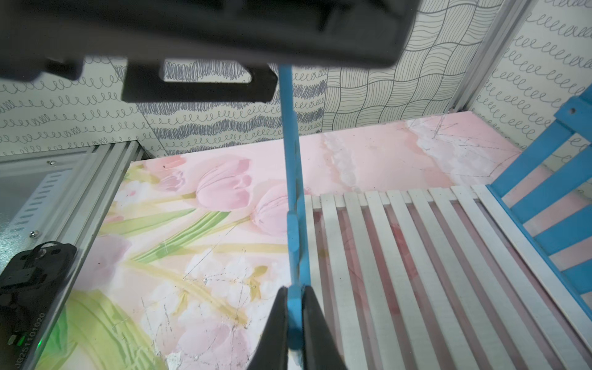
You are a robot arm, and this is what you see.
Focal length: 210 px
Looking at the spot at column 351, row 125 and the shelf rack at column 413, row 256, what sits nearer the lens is the shelf rack at column 413, row 256.
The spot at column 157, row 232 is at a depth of 29.3 cm.
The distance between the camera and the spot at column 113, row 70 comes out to 32.7 cm.
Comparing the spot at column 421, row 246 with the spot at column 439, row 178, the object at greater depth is the spot at column 439, row 178.
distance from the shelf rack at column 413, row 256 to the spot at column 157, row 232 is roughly 34.6 cm
